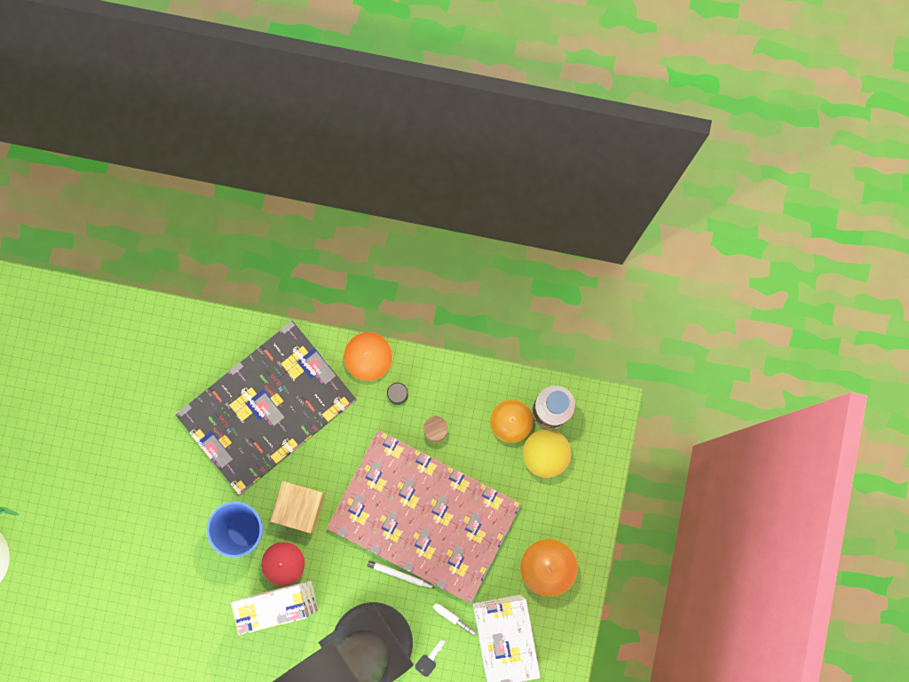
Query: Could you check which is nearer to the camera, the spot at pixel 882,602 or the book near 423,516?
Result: the book near 423,516
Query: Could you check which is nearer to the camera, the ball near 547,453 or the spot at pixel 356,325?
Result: the ball near 547,453
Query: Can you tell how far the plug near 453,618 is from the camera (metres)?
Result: 2.18 meters
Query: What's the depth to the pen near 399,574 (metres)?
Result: 2.19 meters
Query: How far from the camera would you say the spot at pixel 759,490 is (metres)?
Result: 2.38 meters
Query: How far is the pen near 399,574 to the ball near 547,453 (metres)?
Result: 0.27 meters
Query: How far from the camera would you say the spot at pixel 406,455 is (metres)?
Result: 2.20 meters
